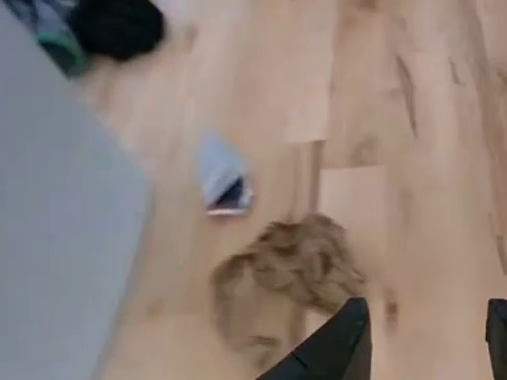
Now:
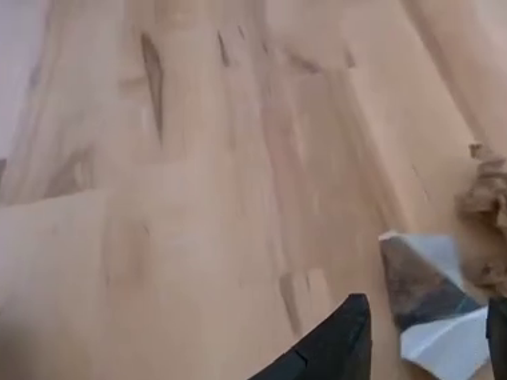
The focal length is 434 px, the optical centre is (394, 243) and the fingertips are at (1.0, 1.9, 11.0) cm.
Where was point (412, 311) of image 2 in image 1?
out of view
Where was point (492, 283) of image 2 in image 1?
out of view
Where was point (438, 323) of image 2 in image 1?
out of view
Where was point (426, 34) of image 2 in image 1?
out of view
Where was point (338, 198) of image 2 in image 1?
out of view
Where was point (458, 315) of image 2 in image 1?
out of view
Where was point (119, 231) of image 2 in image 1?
[394, 194]
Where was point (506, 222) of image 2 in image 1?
out of view
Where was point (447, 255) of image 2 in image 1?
out of view
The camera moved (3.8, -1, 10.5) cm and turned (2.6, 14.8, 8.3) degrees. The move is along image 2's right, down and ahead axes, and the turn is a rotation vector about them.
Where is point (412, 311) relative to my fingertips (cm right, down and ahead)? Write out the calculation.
Same point in image 1: out of view, so can't triangulate
Estimated depth ~ 16.3 cm
Right of the camera = (x - centre x) * depth / focal length = (412 - 394) * 16.3 / 434 = 0.7 cm
Down from the camera = (y - centre y) * depth / focal length = (311 - 243) * 16.3 / 434 = 2.6 cm
Offset = (right, down, depth) - fingertips = (0.7, 2.6, 16.3) - (1.0, 1.9, 11.0) = (-0.3, 0.7, 5.3) cm
Between the fingers? no
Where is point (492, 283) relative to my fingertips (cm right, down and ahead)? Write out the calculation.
Same point in image 1: out of view, so can't triangulate
Estimated depth ~ 16.8 cm
Right of the camera = (x - centre x) * depth / focal length = (492 - 394) * 16.8 / 434 = 3.8 cm
Down from the camera = (y - centre y) * depth / focal length = (283 - 243) * 16.8 / 434 = 1.5 cm
Offset = (right, down, depth) - fingertips = (3.8, 1.5, 16.8) - (1.0, 1.9, 11.0) = (2.8, -0.4, 5.8) cm
Between the fingers? no
